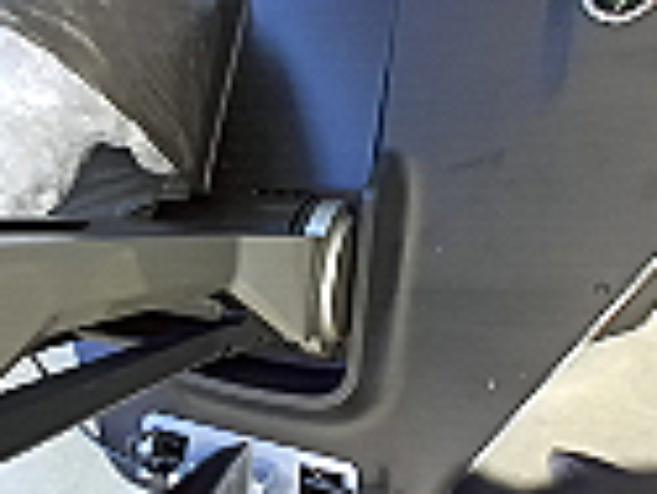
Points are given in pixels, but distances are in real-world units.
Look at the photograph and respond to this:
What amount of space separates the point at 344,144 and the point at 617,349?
0.453 m

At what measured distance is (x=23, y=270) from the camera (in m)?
0.150

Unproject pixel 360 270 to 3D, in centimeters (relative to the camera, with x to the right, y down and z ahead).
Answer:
(2.5, 1.9, 37.3)

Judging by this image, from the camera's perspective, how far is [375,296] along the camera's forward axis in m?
0.378

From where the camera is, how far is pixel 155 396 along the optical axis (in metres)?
0.490

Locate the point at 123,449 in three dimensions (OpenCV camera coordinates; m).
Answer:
(-0.213, 0.211, 0.497)

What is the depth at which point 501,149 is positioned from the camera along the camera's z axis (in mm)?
376

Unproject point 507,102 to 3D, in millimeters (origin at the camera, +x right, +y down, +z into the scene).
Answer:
(143, -116, 377)

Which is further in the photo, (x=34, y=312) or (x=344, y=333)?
(x=344, y=333)

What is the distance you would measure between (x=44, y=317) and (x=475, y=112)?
337 mm

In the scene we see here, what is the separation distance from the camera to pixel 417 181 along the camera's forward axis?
15.24 inches

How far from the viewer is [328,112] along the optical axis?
1.451 feet

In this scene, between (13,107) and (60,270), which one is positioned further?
(13,107)

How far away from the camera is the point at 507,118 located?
37.6 cm

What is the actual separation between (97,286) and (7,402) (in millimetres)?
48

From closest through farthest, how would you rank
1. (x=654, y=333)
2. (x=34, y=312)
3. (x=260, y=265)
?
(x=34, y=312) → (x=260, y=265) → (x=654, y=333)

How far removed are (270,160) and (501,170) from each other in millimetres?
215

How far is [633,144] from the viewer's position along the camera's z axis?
1.151 feet

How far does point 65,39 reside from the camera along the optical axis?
0.913ft

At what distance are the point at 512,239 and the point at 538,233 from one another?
2.0cm

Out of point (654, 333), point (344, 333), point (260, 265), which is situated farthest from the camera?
point (654, 333)

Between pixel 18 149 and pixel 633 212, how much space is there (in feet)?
1.355

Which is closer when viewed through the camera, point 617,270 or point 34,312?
point 34,312
